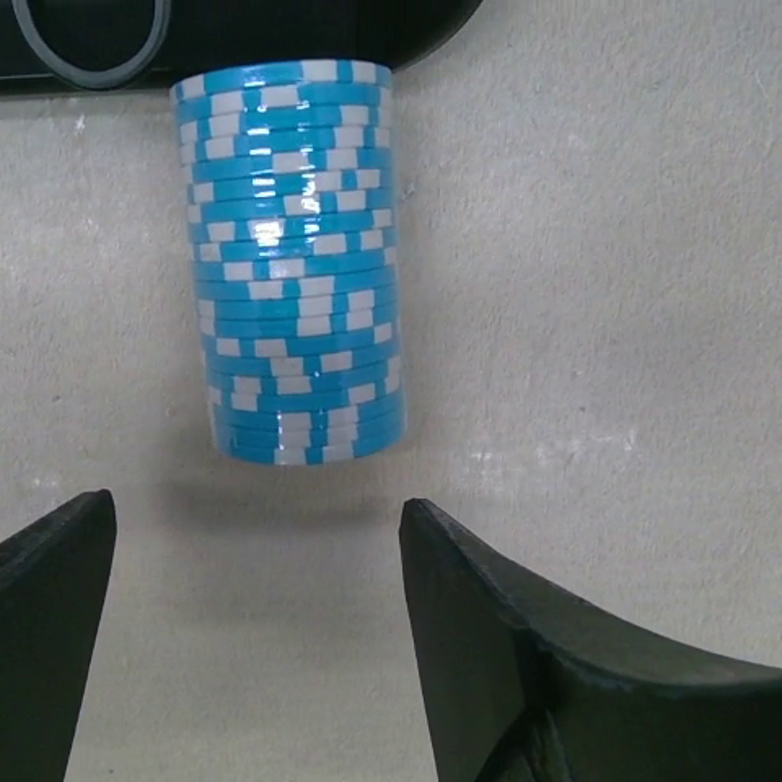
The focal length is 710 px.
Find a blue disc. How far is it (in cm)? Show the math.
Location: (351, 72)
Opposite edges: (174, 86), (388, 69)
Span in the image = √((388 − 174)² + (86 − 69)²) = 215 px
Physical span ≈ 3.6 cm
Distance = focal length × physical span ÷ span in the image = 710 × 3.6 ÷ 215 = 11.9 cm
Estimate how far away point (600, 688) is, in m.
0.056
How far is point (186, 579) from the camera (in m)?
0.182
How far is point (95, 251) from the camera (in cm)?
15.9
